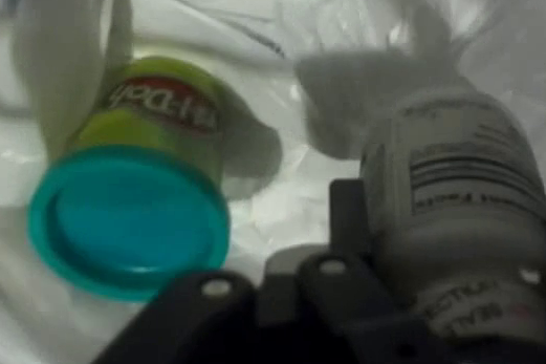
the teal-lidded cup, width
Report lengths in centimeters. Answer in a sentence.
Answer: Edge to edge, the teal-lidded cup spans 4.5 cm.
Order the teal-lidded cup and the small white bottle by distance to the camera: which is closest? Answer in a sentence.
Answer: For the teal-lidded cup versus the small white bottle, closer to the camera is the small white bottle.
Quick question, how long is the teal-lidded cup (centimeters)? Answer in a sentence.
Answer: The object referred to as the teal-lidded cup is roughly 6.5 cm long.
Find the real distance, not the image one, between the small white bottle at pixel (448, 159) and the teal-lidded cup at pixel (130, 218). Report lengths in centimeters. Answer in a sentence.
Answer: The 3D distance between the small white bottle and the teal-lidded cup comes to 8.1 cm.
